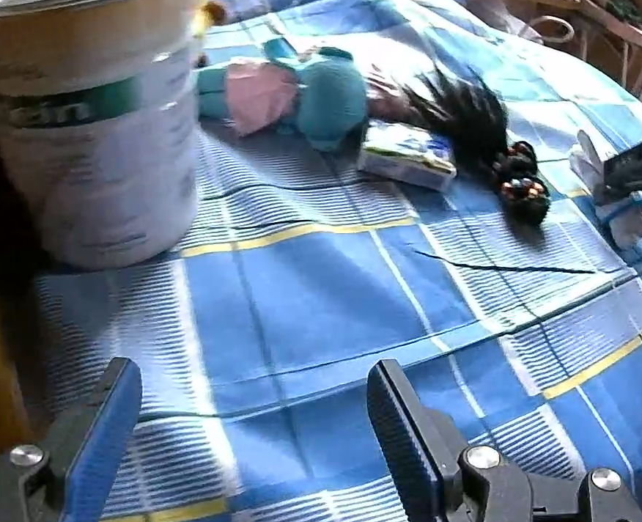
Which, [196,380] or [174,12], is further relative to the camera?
[196,380]

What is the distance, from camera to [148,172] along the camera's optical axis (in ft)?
0.72

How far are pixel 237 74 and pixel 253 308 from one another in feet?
0.66

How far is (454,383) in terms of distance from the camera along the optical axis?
234 millimetres

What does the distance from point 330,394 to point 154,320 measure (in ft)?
0.34

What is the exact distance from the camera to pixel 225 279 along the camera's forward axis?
0.26 metres

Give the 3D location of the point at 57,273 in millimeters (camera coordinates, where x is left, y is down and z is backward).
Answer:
(157, 9, -238)

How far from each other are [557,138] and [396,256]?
28.9 centimetres

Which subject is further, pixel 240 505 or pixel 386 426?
pixel 240 505

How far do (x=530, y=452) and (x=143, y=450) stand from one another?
194mm

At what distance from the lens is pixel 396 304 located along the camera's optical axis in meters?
0.27

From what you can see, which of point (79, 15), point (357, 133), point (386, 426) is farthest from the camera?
point (357, 133)

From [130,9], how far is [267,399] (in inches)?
7.49

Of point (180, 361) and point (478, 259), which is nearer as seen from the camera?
point (180, 361)

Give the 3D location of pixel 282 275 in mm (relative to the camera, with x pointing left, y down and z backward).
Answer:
(23, 9, -268)

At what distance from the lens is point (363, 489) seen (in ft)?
0.62

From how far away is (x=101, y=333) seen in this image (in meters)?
0.22

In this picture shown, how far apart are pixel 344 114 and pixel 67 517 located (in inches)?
13.02

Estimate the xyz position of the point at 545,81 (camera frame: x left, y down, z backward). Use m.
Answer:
(-0.323, -0.242, -0.539)

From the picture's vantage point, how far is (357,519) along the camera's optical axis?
0.18 m

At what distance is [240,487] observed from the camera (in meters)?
0.18

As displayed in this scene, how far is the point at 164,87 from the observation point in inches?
7.65

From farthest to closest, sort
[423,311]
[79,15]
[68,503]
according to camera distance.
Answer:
[423,311] → [79,15] → [68,503]
